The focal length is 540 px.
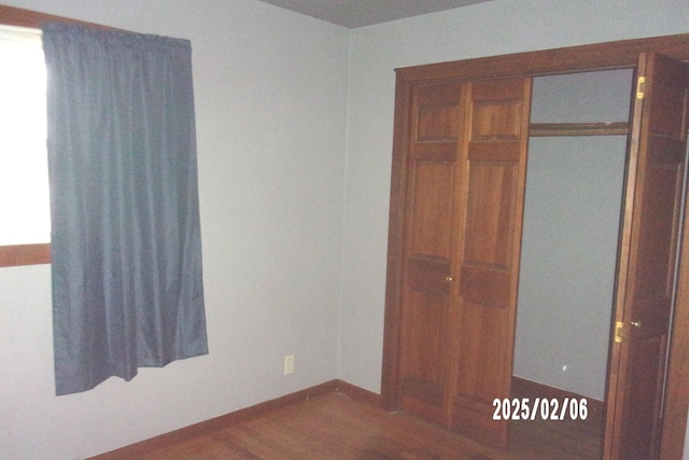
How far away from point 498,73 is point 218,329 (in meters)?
2.18

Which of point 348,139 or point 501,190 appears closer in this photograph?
point 501,190

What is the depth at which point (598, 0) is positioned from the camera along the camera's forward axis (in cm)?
268

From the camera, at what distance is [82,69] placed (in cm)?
246

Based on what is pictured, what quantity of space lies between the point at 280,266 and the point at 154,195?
3.37ft

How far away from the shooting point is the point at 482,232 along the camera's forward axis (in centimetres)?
315

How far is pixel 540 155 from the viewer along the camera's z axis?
3912 millimetres

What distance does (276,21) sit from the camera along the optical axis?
330 centimetres

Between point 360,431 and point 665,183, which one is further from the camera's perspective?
point 360,431

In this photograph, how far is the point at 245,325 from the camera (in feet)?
11.0

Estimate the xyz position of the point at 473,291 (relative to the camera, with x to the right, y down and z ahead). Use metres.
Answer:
(0.76, 0.36, 3.20)

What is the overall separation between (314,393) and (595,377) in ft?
6.34

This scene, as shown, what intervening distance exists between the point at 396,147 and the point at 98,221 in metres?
1.83

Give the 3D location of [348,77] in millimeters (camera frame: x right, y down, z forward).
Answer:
(26, -1070, 3785)

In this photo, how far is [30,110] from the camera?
2.46 metres

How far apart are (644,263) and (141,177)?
244 cm

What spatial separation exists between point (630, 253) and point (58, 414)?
2785 millimetres

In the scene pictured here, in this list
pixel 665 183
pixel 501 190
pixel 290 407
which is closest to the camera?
pixel 665 183

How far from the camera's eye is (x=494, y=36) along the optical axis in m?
3.06

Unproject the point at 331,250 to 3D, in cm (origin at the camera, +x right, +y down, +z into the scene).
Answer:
(-10, 14, 382)

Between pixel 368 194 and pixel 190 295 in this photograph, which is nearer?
pixel 190 295

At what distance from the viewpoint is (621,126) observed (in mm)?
3482

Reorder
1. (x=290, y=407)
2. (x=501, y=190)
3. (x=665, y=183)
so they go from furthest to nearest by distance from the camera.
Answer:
(x=290, y=407), (x=501, y=190), (x=665, y=183)
